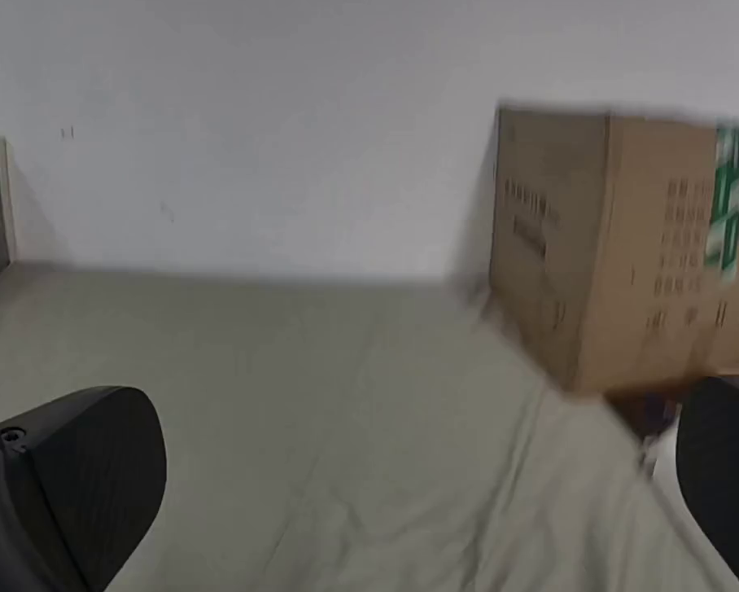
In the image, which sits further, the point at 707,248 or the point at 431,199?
the point at 431,199

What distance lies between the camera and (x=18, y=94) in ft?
3.579

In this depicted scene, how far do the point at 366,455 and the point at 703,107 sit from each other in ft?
4.640

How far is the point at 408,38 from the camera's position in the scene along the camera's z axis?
106.6 centimetres

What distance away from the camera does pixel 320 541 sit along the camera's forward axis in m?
0.520

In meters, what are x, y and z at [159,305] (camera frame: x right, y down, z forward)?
(-0.508, 0.045, 1.077)

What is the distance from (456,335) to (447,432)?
0.334 m

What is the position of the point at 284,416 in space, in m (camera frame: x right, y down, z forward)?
(-0.136, 0.198, 0.740)

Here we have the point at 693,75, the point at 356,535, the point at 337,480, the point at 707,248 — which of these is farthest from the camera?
the point at 693,75

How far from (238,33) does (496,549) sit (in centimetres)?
122.8

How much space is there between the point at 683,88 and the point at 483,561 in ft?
4.583

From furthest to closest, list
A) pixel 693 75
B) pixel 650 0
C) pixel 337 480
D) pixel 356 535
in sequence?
pixel 693 75 → pixel 650 0 → pixel 337 480 → pixel 356 535

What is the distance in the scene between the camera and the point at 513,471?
623mm

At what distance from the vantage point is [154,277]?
1.240 m

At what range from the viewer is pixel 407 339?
996 mm

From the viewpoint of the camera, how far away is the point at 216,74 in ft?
3.595

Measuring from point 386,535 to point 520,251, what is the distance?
2.350 ft

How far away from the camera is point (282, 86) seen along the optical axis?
111.4cm

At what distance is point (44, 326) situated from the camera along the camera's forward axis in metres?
0.904

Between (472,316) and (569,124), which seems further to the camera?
(472,316)

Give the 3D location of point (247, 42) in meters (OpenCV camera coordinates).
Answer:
(-0.340, -0.643, 1.064)

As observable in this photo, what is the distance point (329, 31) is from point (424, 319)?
768mm

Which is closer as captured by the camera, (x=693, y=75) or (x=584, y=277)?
(x=584, y=277)
